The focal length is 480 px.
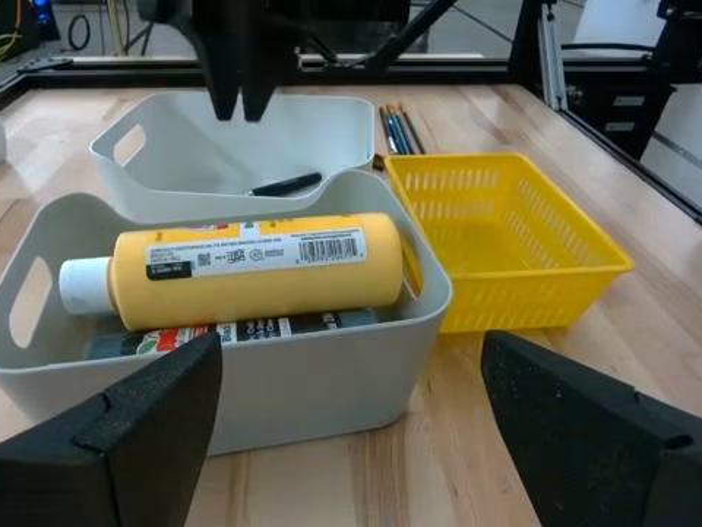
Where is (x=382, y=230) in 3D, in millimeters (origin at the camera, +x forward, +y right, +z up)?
(237, 15, 16)

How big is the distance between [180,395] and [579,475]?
6.6 cm

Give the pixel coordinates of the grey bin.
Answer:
[31, 316]

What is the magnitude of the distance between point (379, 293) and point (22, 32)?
4.435 m

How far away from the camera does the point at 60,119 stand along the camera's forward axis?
1.839 ft

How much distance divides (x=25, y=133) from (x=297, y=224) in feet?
1.568

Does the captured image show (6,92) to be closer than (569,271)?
No

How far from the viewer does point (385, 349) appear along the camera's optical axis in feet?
0.651

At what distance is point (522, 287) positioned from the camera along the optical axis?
0.889ft

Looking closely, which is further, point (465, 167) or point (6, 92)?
point (6, 92)

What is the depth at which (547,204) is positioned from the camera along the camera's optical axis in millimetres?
350

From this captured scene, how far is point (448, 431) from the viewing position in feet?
0.806

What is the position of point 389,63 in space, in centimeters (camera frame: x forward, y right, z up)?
(70.9, 5.6, 29.5)

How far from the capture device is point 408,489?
0.717 ft

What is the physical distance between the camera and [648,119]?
0.786m

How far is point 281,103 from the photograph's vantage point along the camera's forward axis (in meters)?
0.410

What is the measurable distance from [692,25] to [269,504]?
0.905m
